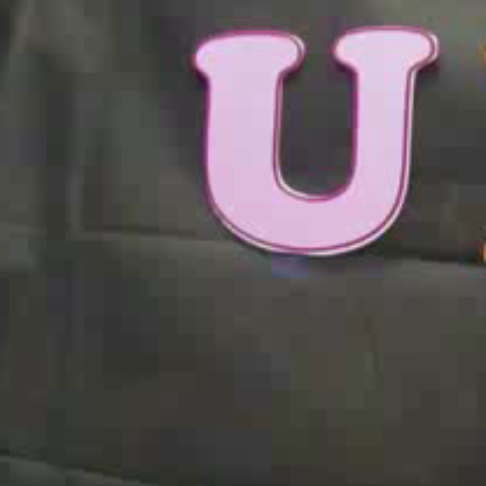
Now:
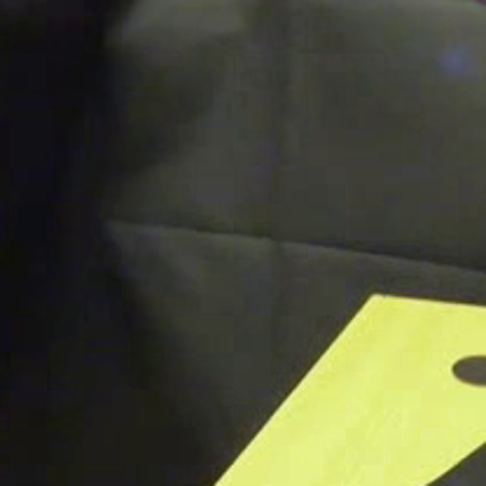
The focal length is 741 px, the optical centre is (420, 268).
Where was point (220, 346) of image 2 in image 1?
out of view
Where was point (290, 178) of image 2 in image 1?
[71, 409]
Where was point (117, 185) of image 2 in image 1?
out of view
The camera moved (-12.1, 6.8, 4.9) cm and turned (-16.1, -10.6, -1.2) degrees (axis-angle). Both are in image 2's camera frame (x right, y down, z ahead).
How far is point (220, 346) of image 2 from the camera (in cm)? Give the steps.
Match in image 1: out of view, so can't triangulate
Estimated depth ≈ 96.8 cm
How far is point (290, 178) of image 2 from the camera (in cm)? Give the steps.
Match in image 1: (71, 409)
Lens distortion: too large to triangulate
Estimated depth ≈ 92.0 cm
